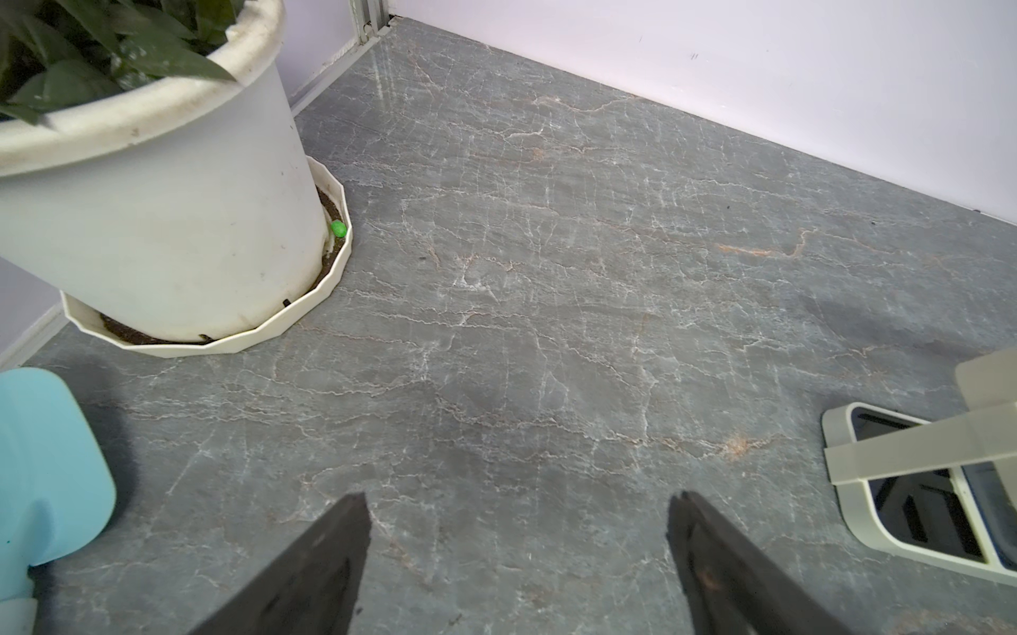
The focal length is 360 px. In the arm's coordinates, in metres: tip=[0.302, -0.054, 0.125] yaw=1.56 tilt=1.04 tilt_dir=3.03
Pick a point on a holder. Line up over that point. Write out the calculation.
Holder: at (907, 456)
Going straight down, the gripper lands at: (477, 534)
Error right in the image ≈ 0.225 m
Error up in the image ≈ 0.031 m
Image right, in the arm's axes = (cos(yaw), sin(yaw)) = (cos(1.56), sin(1.56)) = (0.011, 1.000)
Image up, in the arm's axes = (-sin(yaw), cos(yaw)) = (-1.000, 0.011)
Move = error right × image right + error up × image up = 0.225 × (0.011, 1.000) + 0.031 × (-1.000, 0.011) = (-0.029, 0.225) m
Target = tip + move = (0.302, -0.054) + (-0.029, 0.225) = (0.273, 0.171) m
Length of the move = √((-0.029)² + 0.225²) = 0.227 m
Lined up to begin with (within 0.02 m)? 0.227 ≥ 0.02, so no
